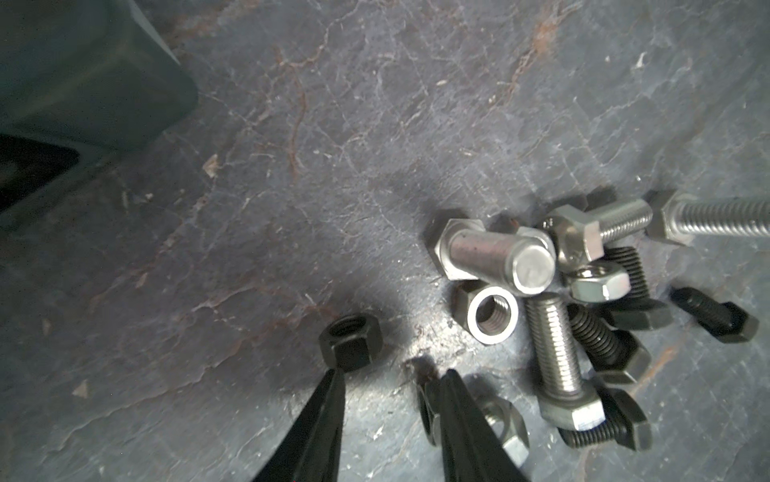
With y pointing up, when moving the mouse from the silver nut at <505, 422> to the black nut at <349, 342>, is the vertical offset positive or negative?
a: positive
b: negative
a
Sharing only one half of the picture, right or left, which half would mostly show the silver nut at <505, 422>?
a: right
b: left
a
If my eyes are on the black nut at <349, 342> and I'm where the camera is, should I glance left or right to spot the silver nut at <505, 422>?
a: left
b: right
b
